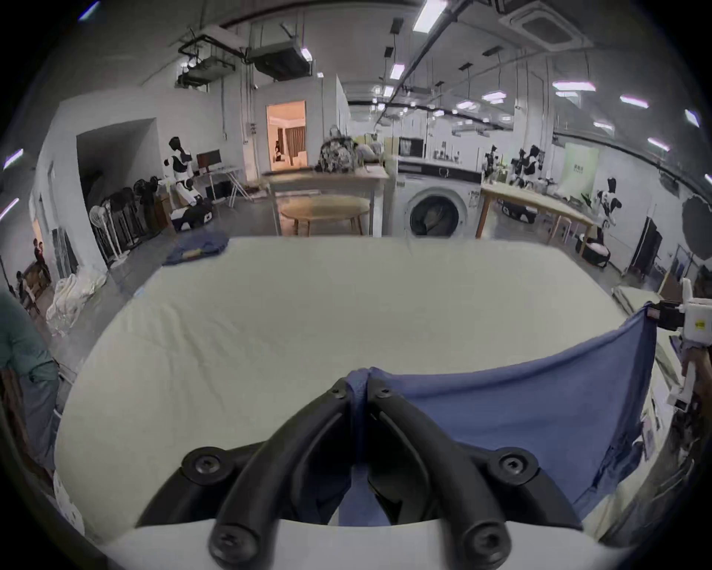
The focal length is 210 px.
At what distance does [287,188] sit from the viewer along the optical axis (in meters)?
1.312

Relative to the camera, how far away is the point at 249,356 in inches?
14.55

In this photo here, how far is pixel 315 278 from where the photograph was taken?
1.958ft

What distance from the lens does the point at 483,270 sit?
64.8 centimetres

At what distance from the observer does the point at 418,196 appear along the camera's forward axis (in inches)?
47.87

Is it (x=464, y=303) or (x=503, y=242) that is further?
(x=503, y=242)

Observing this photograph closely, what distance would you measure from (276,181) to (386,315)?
121.1cm

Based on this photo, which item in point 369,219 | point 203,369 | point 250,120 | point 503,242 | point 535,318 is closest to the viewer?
point 203,369

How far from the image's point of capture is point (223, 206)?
375.6 cm

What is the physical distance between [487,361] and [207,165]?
5615 mm

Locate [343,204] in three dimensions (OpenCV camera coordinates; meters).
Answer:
(-0.108, -0.664, 1.653)

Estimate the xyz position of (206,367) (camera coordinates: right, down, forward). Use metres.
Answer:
(-0.300, 0.164, 0.333)

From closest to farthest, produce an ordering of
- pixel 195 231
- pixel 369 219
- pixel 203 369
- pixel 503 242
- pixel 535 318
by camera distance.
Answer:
pixel 203 369, pixel 535 318, pixel 503 242, pixel 369 219, pixel 195 231

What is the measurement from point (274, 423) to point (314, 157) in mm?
6266

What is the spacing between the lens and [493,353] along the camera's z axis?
38.5cm

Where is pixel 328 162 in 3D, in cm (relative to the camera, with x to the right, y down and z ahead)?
(-18.9, -84.7, 128.8)

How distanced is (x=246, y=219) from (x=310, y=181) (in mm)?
2169

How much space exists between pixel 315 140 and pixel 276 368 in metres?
6.188

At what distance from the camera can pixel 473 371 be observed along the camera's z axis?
0.356 meters

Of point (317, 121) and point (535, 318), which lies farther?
point (317, 121)

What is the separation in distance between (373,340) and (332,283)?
21.9cm

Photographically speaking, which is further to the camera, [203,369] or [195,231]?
[195,231]

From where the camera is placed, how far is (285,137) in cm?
486.0
